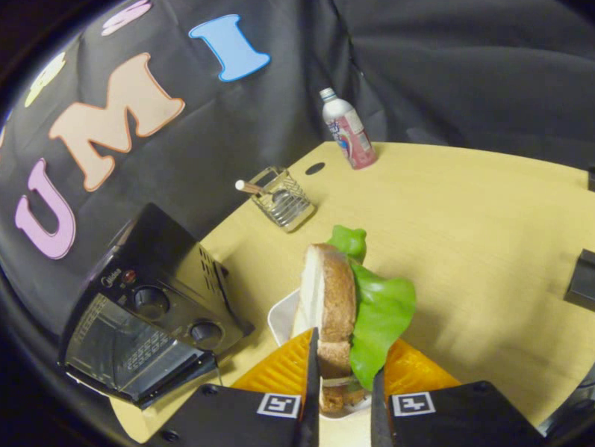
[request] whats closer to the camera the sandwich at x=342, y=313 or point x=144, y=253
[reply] sandwich at x=342, y=313
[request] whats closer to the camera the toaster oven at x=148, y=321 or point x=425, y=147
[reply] toaster oven at x=148, y=321
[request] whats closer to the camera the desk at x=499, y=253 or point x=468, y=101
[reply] desk at x=499, y=253
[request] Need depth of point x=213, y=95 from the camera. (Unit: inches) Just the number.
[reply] 22.7
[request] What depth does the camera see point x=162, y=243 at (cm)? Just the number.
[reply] 28.4
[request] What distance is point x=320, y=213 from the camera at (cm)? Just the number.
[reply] 43.2
